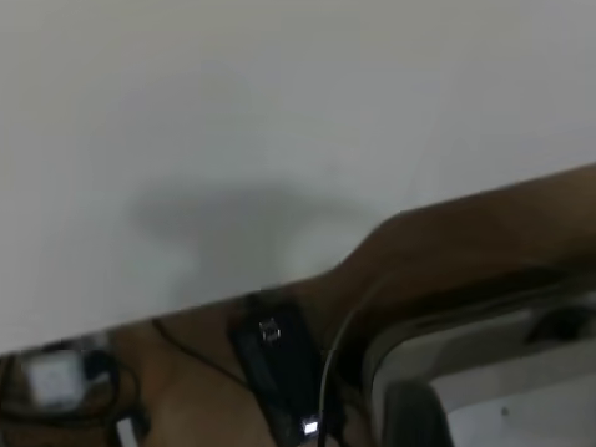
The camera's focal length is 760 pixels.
1. Please give distance of the surface at 311,125 from the surface at 591,223. Measure in centimetres.
110 cm
2. how far away is the surface at 591,223 from the camera in this shot
Measure in centimetres.
142 cm
3. If you stretched a string from the surface at 4,414 straight to the surface at 551,162, how long would it be (centimetres)?
114 cm
4. Find the real distance, not the image one, between the surface at 432,70 and the surface at 243,352. Measure in centimetres.
93 cm
5. What depth does the camera see the surface at 432,70 at (centimetres)?
47 cm
